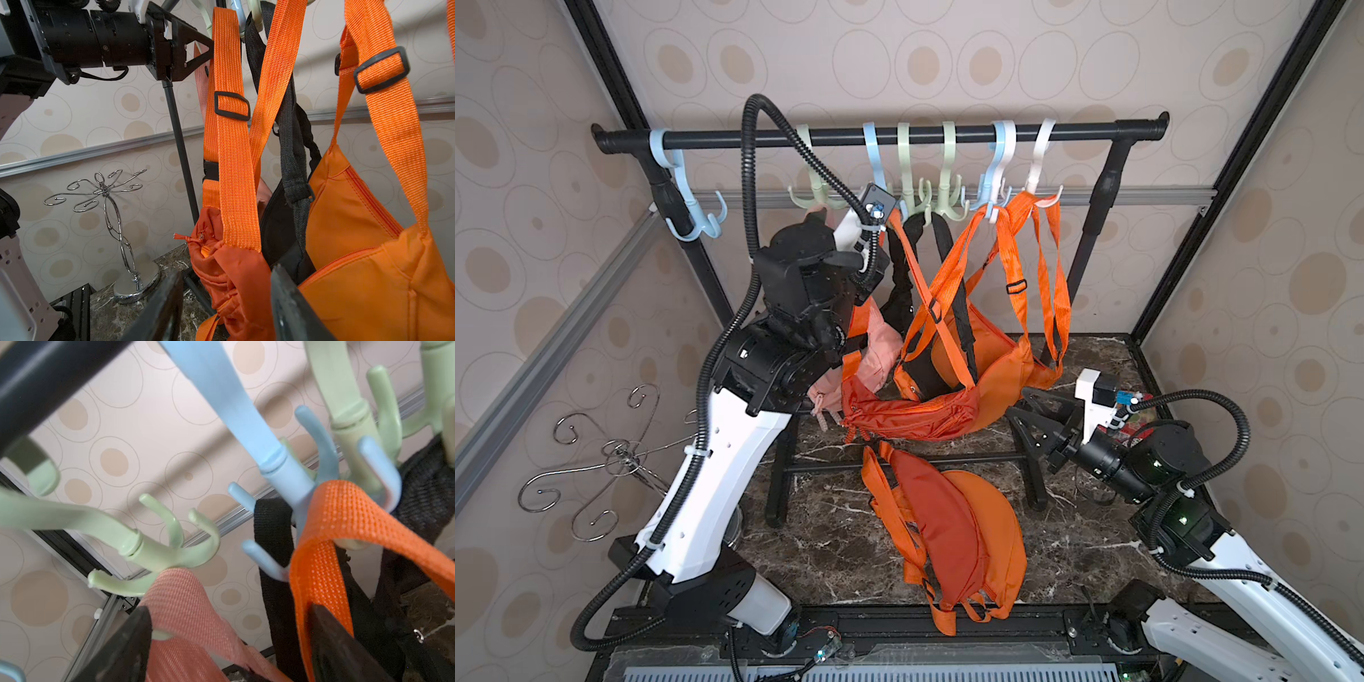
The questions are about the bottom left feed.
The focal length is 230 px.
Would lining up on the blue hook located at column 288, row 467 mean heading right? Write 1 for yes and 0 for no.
1

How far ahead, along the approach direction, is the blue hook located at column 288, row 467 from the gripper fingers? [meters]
0.021

